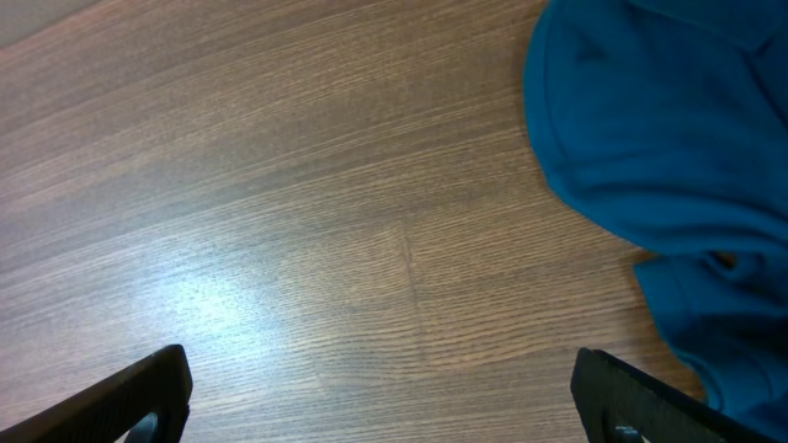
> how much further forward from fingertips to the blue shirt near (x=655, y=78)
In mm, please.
172 mm
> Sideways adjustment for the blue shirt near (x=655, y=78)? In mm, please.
152 mm right
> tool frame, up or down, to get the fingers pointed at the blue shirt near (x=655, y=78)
up
